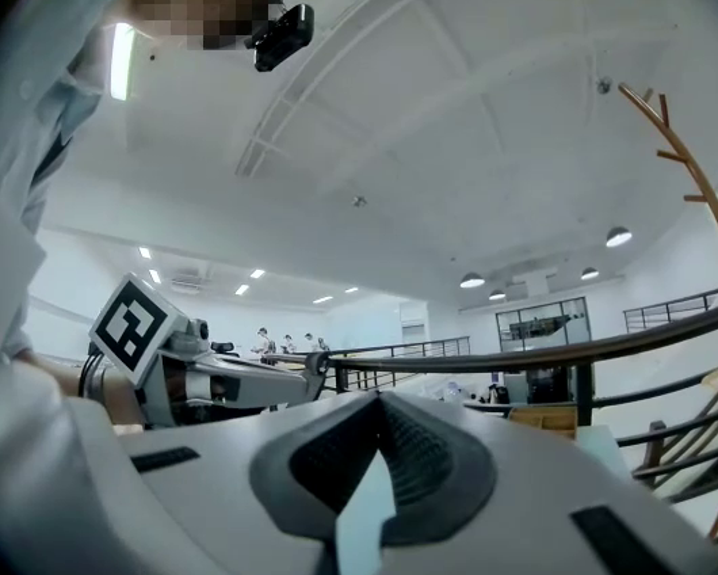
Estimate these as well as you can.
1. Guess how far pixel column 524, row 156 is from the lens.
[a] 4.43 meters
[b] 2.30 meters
[b] 2.30 meters
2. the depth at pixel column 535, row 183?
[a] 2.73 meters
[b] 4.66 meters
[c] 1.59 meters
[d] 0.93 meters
[a] 2.73 meters
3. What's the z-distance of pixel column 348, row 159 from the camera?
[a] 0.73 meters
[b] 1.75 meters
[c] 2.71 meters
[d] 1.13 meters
[c] 2.71 meters
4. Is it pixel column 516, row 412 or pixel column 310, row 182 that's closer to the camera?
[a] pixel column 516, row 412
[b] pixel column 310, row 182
[a] pixel column 516, row 412
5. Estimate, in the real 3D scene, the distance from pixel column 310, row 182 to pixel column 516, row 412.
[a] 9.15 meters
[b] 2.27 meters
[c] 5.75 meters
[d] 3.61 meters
[d] 3.61 meters
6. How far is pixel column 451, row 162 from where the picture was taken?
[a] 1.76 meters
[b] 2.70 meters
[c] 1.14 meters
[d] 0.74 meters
[b] 2.70 meters
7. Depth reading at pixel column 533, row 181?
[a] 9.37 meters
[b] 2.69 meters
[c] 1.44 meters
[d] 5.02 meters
[b] 2.69 meters
